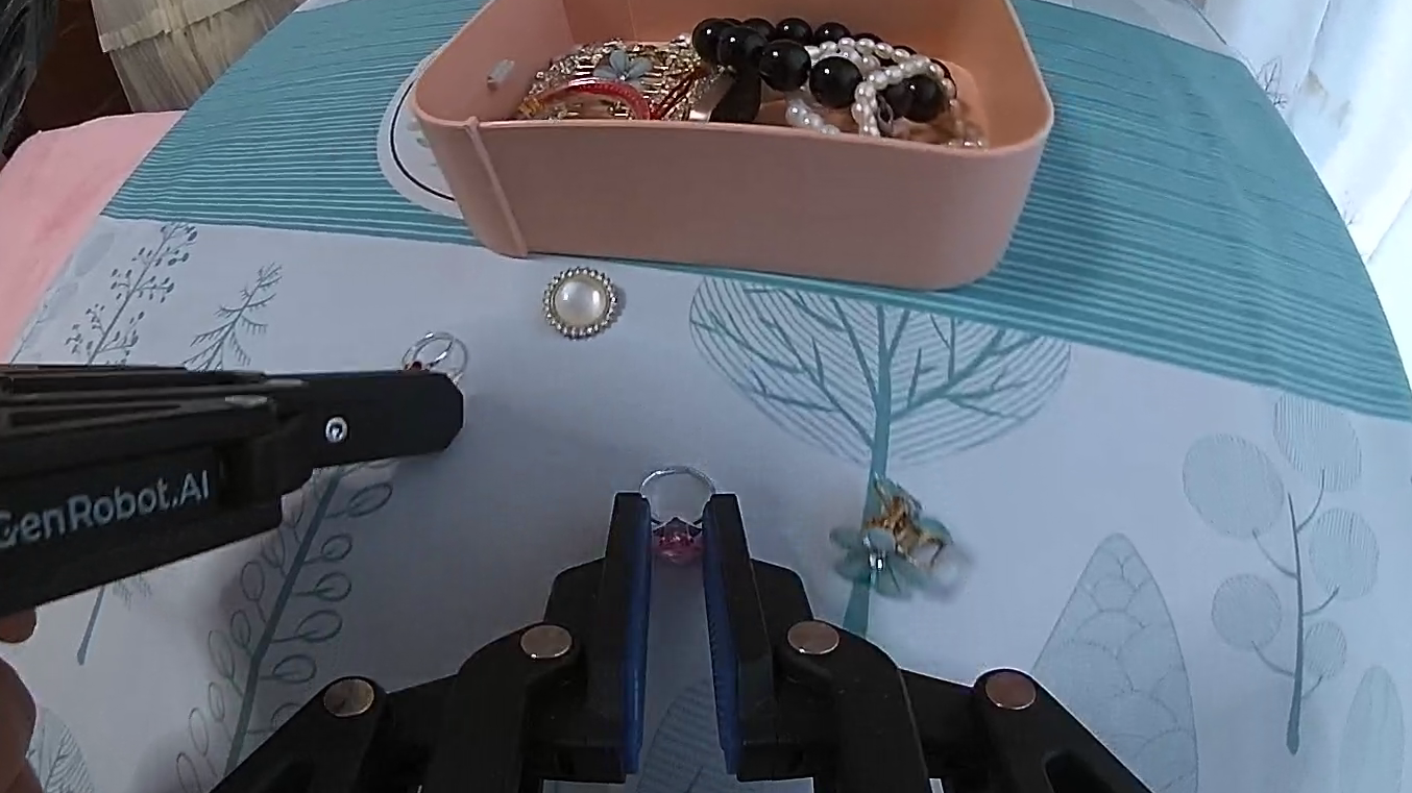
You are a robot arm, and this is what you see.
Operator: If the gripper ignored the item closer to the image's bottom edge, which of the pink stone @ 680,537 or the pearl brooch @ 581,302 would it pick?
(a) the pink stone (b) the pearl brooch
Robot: b
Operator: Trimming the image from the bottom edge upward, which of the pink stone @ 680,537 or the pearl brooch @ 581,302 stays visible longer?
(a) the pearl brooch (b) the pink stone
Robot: a
